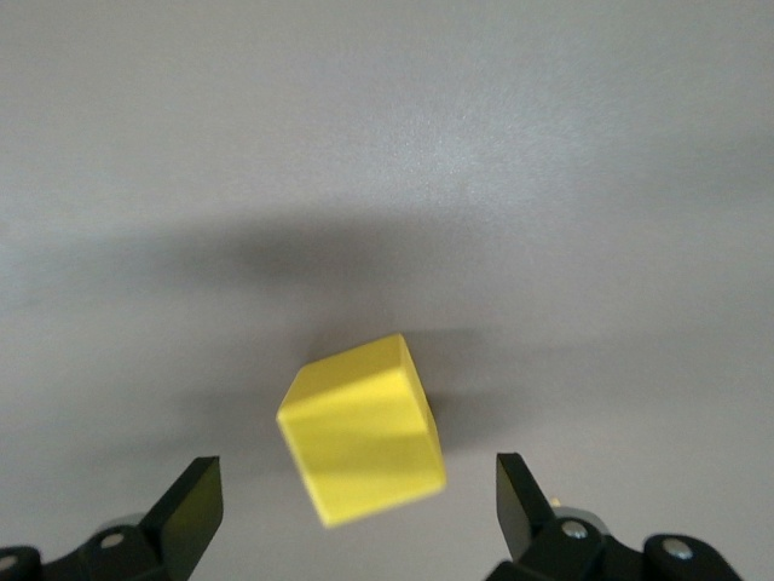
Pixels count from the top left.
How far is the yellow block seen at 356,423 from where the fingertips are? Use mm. 15
